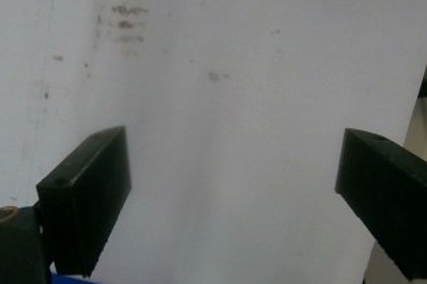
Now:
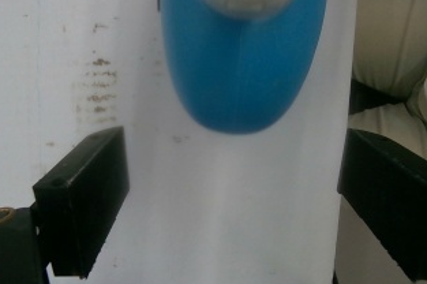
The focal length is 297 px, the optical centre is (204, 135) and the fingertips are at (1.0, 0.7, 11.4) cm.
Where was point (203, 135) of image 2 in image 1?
[245, 76]
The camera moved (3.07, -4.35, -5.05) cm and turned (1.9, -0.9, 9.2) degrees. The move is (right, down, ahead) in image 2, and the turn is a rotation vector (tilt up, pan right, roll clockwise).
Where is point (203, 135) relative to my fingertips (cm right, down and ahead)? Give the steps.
Match in image 1: (245, 76)
Lens distortion: small
With the camera's turn undone = (245, 76) rotated by (-1.9, 0.9, -9.2) degrees = (240, 80)
Shift in y = 80 - 135 = -55 px
Pixels from centre = 80 - 135 = -55 px
Depth = (focal length · move down - pixels from centre · move ahead) / shift = (297 · (-4.35) - (-55) · (-5.05)) / (-55) = (-1291.95 - 277.75) / (-55) = -1569.7 / (-55) = 28.5 cm
Right of the camera = (x - centre x) · depth / focal length = (203 - 204) · 28.5 / 297 = -0.1 cm
Down from the camera = (y - centre y) · depth / focal length = (135 - 135) · 28.5 / 297 = 0.0 cm
From the fingertips = (right, down, depth) - fingertips = (-0.1, 0.0, 28.5) - (1.0, 0.7, 11.4) = (-1.1, -0.7, 17.1) cm
Between the fingers? no
